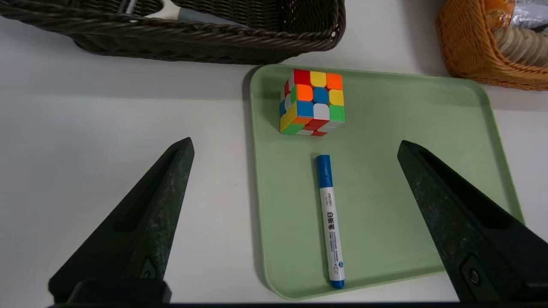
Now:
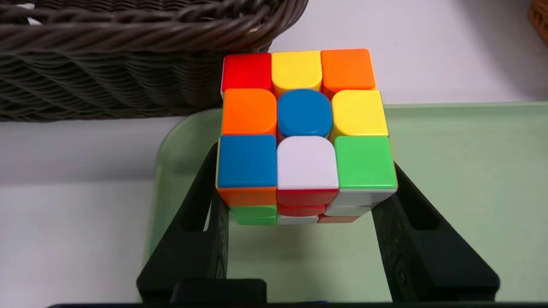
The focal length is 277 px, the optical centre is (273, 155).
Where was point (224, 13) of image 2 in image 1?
[316, 37]
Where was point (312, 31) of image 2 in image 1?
hidden
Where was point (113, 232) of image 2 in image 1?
[228, 125]
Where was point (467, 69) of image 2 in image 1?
[398, 51]
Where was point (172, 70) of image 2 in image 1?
[275, 49]
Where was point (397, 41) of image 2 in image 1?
[364, 27]
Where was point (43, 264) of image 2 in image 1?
[198, 138]
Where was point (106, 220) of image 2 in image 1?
[223, 119]
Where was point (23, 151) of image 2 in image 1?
[164, 79]
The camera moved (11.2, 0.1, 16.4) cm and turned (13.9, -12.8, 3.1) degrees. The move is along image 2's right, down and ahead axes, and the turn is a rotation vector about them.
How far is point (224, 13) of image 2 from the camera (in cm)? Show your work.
Same point in image 1: (316, 37)
Lens distortion: small
Without the rotation = (316, 37) rotated by (-13.9, 12.8, -3.1) degrees = (373, 102)
Shift in x = 373 - 224 = 149 px
Pixels from centre = 373 - 273 = 100 px
Depth = (focal length * move right - pixels from centre * move ahead) / shift = (277 * 11.2 - 100 * 16.4) / 149 = (3102.4 - 1640) / 149 = 1462.4 / 149 = 9.8 cm
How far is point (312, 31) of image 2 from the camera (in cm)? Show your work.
Same point in image 1: hidden, so can't triangulate
Depth by eye ~ 25.6 cm
